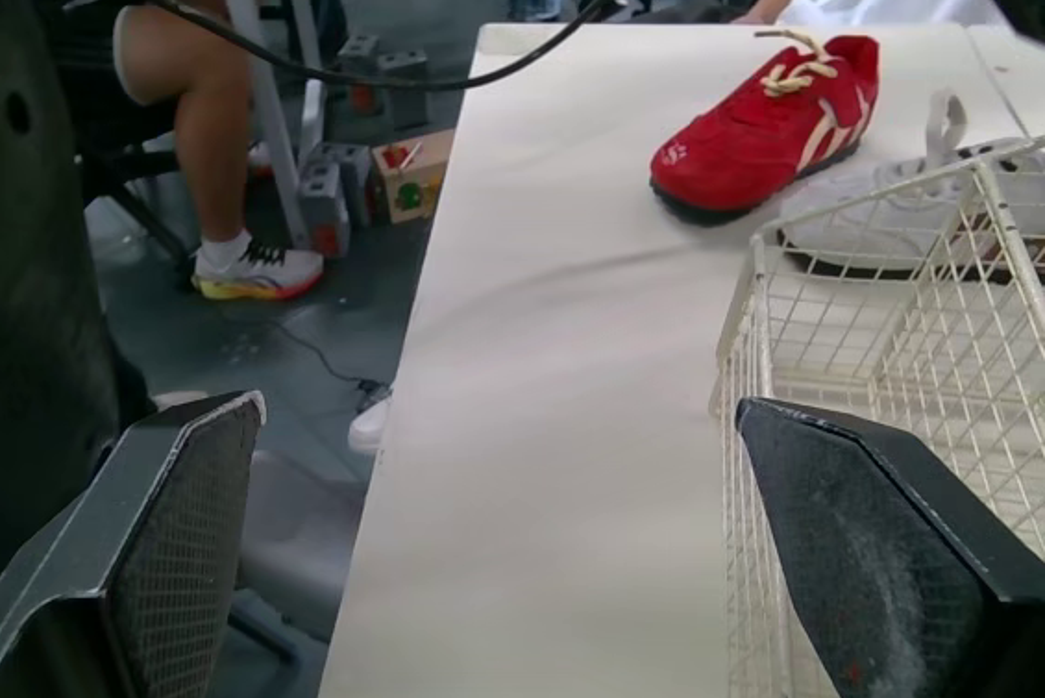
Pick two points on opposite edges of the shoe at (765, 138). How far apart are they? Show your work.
Physical size ≈ 15.0 cm
Edges: (696, 221), (852, 35)
Size in the image = √((852 - 696)² + (221 - 35)²) = 243 px
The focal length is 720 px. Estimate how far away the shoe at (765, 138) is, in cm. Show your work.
Depth = focal length · physical size / size in the image = 720 · 15.0 / 243 = 44.4 cm
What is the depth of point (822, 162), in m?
0.436
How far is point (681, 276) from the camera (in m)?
0.393
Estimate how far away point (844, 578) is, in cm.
7.7
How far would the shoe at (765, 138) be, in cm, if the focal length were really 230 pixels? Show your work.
Depth = focal length · physical size / size in the image = 230 · 15.0 / 243 = 14.2 cm
